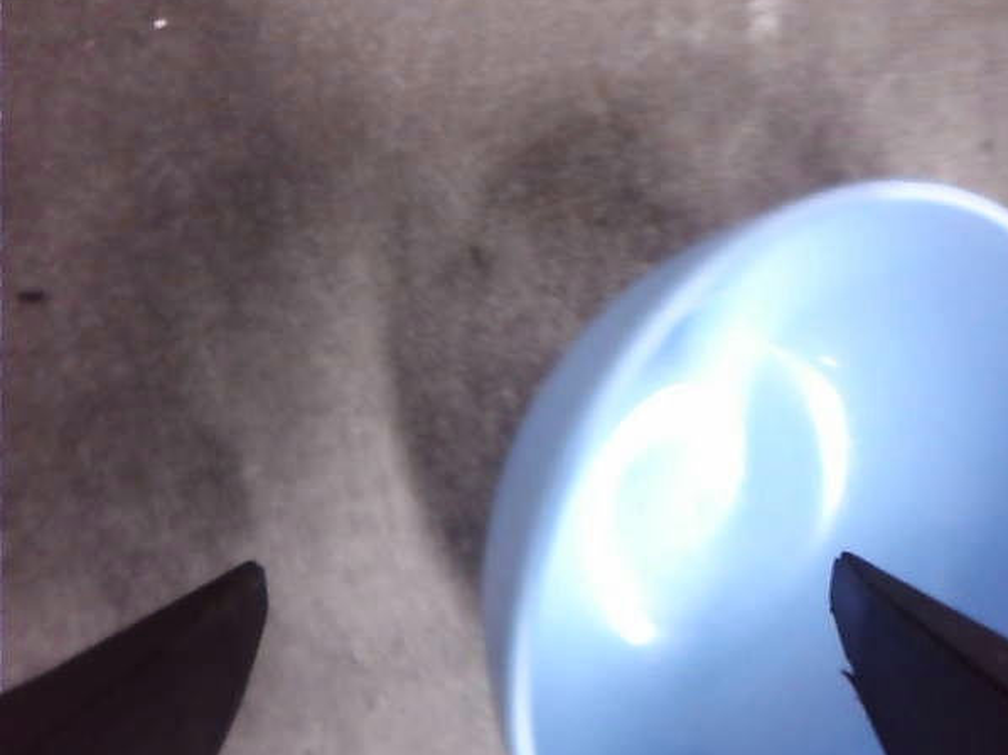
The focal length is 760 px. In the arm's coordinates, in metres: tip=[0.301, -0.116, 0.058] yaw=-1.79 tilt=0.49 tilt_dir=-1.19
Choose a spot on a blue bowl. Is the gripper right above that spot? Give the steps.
Blue bowl: pixel (848, 373)
Going straight down, the gripper lands at: (481, 524)
Error right in the picture ≈ 0.084 m
Error up in the picture ≈ 0.030 m
Picture right, in the arm's axes = (cos(yaw), sin(yaw)) = (cos(-1.79), sin(-1.79)) = (-0.217, -0.976)
Picture up, in the arm's axes = (-sin(yaw), cos(yaw)) = (0.976, -0.217)
Move = error right × picture right + error up × picture up = 0.084 × (-0.217, -0.976) + 0.030 × (0.976, -0.217) = (0.011, -0.088) m
Target = tip + move = (0.301, -0.116) + (0.011, -0.088) = (0.312, -0.204) m
Length of the move = √(0.011² + (-0.088)²) = 0.089 m
Lined up (within 0.02 m)? 0.089 ≥ 0.02, so no
